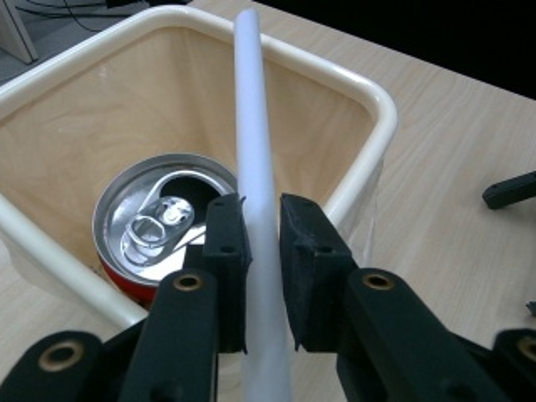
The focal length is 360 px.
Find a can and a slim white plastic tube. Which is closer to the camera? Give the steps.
Can: at (153, 205), depth ≈ 13.0 cm
Slim white plastic tube: at (265, 360), depth ≈ 8.0 cm
Depths: 8.0 < 13.0
Answer: slim white plastic tube
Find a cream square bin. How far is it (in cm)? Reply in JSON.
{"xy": [128, 101], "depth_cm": 22.8}
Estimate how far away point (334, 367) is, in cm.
23.9
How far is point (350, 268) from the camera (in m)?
0.075
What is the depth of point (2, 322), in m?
0.256
